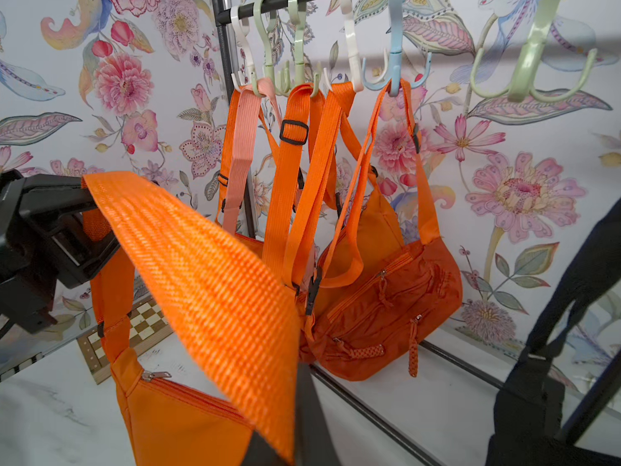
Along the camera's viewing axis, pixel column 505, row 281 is 57.2 centimetres out.
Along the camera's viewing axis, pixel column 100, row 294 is 21.9 centimetres out.
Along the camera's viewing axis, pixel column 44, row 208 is 15.5 centimetres out.
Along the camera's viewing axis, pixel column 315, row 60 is 63.9 centimetres out.
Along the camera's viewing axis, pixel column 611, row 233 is 23.2 centimetres out.
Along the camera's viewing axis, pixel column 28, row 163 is 52.1 centimetres out.
